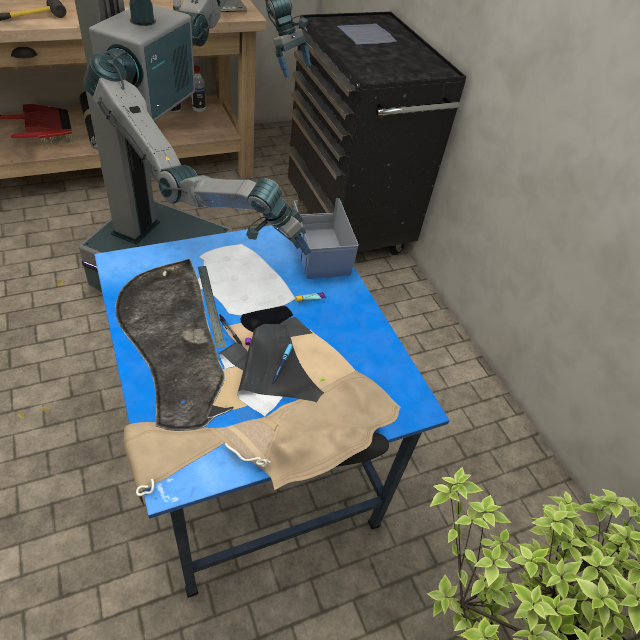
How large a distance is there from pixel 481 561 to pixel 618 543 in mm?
392

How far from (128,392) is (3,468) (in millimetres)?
923

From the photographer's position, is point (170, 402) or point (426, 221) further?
point (426, 221)

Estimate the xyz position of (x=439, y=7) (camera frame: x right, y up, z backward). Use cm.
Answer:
(49.1, 128.5, -231.7)

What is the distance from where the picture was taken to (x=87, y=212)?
293.2 centimetres

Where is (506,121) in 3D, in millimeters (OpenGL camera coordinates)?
(694, 738, -2095)

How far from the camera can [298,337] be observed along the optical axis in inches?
61.35

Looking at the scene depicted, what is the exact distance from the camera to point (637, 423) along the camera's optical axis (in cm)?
182.8

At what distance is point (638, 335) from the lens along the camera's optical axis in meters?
1.754

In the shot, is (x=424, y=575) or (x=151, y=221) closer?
(x=424, y=575)

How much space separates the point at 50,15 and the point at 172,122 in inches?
32.44

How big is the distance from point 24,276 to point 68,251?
0.779 ft

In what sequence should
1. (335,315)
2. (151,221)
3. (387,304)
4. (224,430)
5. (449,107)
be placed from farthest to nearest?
(387,304) → (151,221) → (449,107) → (335,315) → (224,430)

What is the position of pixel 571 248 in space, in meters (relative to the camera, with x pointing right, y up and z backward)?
(0.863, 0.245, -1.932)

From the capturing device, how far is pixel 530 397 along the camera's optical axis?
90.60 inches

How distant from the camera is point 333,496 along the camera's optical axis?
2.021 meters

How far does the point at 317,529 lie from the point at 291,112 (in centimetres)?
192.4

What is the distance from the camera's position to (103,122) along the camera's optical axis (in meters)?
2.046

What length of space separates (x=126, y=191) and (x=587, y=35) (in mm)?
1703

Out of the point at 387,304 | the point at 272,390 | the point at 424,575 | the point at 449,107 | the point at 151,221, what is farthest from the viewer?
the point at 387,304

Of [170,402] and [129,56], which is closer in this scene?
[170,402]

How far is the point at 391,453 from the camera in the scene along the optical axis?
216.4 centimetres

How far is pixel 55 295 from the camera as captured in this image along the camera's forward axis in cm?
252.4
